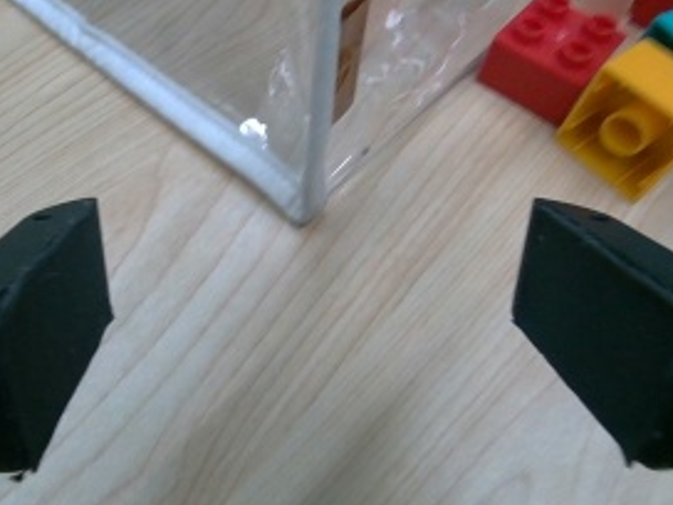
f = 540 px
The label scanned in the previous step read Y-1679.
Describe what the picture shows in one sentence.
Two dark gripper fingers are above a light wood-grain surface, with a clear plastic case with grey edging and some colourful toy bricks beyond them.

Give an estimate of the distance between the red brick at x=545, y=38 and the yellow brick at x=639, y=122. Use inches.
1.6 inches

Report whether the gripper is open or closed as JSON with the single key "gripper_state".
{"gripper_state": "open"}

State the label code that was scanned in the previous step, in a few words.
Label code Y-1679

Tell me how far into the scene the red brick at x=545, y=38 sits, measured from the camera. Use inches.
7.0 inches

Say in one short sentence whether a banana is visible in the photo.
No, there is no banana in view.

